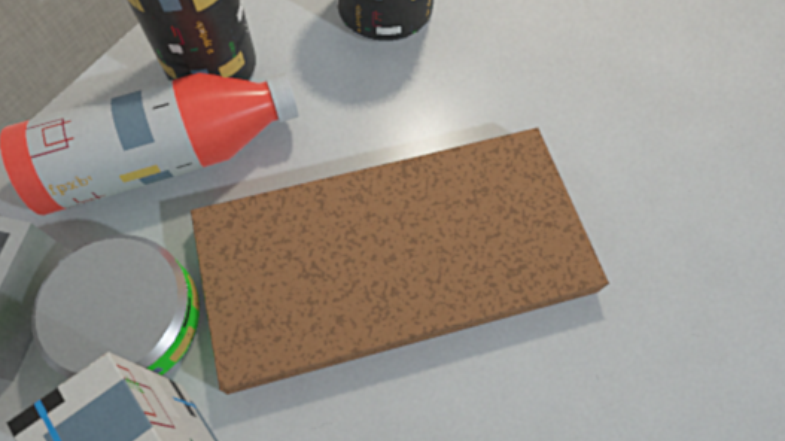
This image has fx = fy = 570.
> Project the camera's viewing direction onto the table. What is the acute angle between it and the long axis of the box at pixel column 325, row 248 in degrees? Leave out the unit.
69
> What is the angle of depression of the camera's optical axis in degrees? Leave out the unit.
66
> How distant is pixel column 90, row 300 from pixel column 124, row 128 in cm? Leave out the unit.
10.0
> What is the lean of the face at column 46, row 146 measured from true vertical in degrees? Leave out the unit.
75
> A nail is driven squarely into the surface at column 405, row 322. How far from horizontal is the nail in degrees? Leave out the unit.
90
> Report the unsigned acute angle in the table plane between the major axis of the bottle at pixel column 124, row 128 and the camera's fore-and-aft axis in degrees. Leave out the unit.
65
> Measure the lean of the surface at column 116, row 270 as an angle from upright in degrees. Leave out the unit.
90
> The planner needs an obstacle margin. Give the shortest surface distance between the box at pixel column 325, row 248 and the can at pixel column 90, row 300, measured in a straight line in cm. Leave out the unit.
0.6
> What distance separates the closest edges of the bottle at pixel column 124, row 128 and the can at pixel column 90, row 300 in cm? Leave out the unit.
3.2
